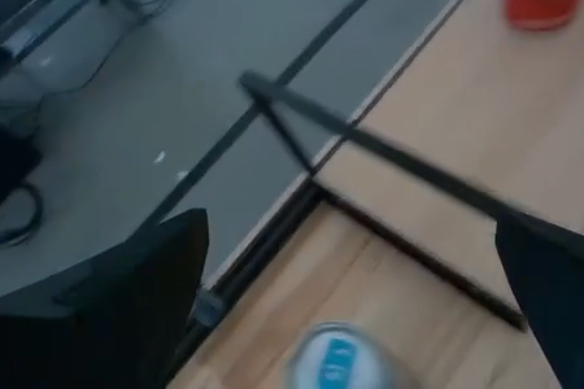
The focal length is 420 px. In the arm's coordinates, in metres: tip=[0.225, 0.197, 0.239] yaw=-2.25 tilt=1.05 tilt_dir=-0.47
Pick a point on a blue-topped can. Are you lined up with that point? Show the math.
Blue-topped can: pixel (331, 361)
Where the gripper would land if lowered vertically: (447, 377)
Offset right in the picture ≈ -0.046 m
Offset up in the picture ≈ -0.005 m, after correcting for the viewing angle (in raw pixels, the point is above the landing spot)
Picture right, in the arm's axes = (cos(yaw), sin(yaw)) = (cos(-2.25), sin(-2.25)) = (-0.628, -0.778)
Picture up, in the arm's axes = (-sin(yaw), cos(yaw)) = (0.778, -0.628)
Move = offset right * picture right + offset up * picture up = -0.046 * (-0.628, -0.778) + (-0.005) * (0.778, -0.628) = (0.025, 0.039) m
Goal = tip + move = (0.225, 0.197) + (0.025, 0.039) = (0.250, 0.236) m
Length of the move = sqrt(0.025^2 + 0.039^2) = 0.046 m
Lined up (within 0.02 m)? 0.046 >= 0.02, so no
